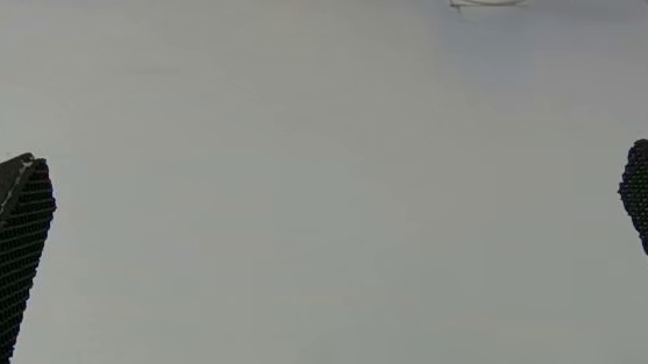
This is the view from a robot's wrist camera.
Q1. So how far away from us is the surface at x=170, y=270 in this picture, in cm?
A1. about 31 cm

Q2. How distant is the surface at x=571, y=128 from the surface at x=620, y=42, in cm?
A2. about 11 cm

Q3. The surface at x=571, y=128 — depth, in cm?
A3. about 40 cm

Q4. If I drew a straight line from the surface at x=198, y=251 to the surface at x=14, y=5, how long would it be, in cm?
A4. about 28 cm

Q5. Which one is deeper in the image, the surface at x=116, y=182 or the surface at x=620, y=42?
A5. the surface at x=620, y=42

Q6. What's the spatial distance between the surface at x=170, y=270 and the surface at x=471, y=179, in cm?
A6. about 15 cm

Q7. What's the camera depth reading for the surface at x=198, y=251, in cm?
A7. about 31 cm

